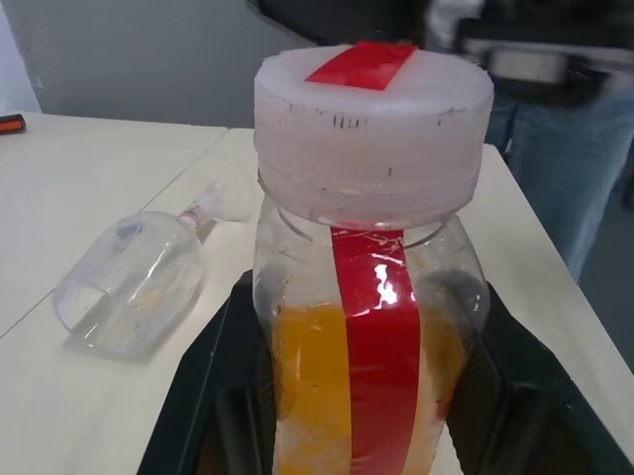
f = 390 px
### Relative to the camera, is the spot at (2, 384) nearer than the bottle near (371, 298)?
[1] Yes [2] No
2

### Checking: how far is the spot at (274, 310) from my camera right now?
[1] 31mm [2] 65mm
2

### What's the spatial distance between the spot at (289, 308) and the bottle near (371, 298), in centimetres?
1.3cm

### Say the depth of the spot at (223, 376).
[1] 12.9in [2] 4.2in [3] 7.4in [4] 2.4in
4

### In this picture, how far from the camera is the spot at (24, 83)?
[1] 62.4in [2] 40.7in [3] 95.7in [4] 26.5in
4

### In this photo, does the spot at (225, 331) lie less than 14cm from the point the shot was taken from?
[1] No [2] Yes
2

